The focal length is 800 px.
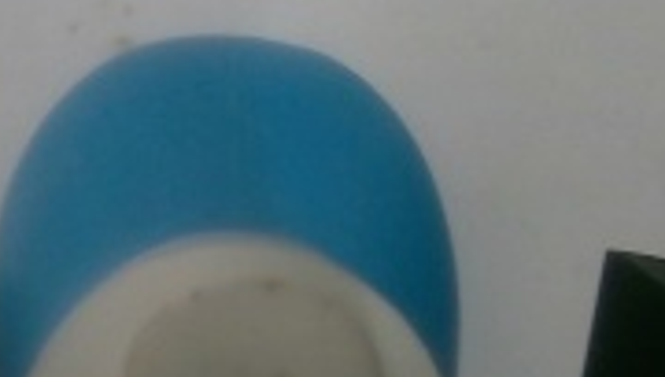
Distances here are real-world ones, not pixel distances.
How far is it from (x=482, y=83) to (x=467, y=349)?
0.266 ft

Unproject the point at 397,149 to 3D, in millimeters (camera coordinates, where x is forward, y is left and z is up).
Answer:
(249, -18, 11)

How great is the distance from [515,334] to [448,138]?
65mm

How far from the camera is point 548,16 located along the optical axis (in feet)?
0.843

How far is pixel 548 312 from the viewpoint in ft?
0.860

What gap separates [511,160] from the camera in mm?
257

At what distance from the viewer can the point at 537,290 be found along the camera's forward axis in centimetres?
26.1

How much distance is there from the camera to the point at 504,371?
26.1cm

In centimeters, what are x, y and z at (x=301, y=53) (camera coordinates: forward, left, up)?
(24.3, 1.0, 3.9)

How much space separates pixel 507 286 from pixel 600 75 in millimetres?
68

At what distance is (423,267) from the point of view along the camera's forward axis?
9.88 inches

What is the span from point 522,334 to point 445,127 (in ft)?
0.226

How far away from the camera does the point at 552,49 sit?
25.8 centimetres

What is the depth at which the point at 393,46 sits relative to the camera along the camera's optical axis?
0.816 feet

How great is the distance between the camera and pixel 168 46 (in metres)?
0.236

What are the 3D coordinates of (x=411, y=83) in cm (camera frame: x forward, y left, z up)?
(25.0, -2.2, 3.1)
